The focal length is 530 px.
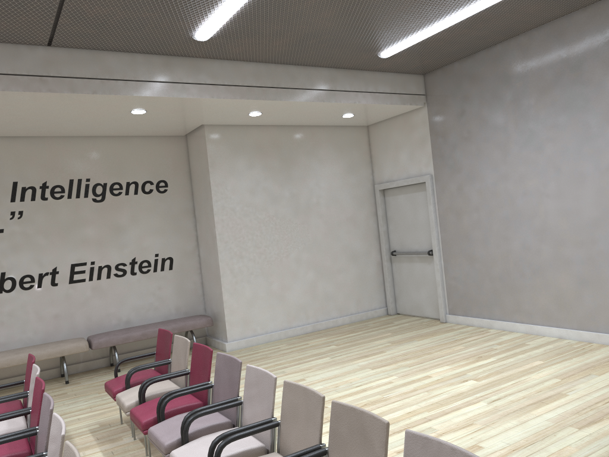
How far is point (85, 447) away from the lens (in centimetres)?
483

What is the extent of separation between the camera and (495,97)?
7.35 metres

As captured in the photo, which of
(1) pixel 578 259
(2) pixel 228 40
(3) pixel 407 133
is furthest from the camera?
(3) pixel 407 133

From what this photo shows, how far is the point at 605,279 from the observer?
6.28 meters

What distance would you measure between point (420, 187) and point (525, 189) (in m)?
2.04

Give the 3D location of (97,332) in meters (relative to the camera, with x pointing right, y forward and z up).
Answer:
(-3.13, 7.99, -1.57)

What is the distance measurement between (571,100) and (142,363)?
22.6ft

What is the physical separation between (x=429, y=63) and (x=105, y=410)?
20.9ft

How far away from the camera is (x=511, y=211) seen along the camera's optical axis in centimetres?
730

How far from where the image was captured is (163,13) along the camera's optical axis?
16.8 ft

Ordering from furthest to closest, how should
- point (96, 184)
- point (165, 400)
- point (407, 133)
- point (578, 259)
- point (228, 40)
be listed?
point (407, 133), point (96, 184), point (578, 259), point (228, 40), point (165, 400)

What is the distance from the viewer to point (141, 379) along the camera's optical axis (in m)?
5.07

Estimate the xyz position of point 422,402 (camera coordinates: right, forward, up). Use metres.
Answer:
(1.13, 5.06, -1.67)

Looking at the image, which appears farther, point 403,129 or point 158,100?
point 403,129

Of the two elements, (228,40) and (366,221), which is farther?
(366,221)

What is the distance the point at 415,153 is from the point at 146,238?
4.61 m

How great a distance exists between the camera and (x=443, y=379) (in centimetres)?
567

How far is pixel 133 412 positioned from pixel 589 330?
17.7 feet

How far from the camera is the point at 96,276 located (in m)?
8.01

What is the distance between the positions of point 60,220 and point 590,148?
7.23m

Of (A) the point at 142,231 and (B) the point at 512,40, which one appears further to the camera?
(A) the point at 142,231

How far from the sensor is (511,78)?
7101 millimetres

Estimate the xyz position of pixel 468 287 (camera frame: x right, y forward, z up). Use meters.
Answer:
(2.52, 8.09, -0.89)
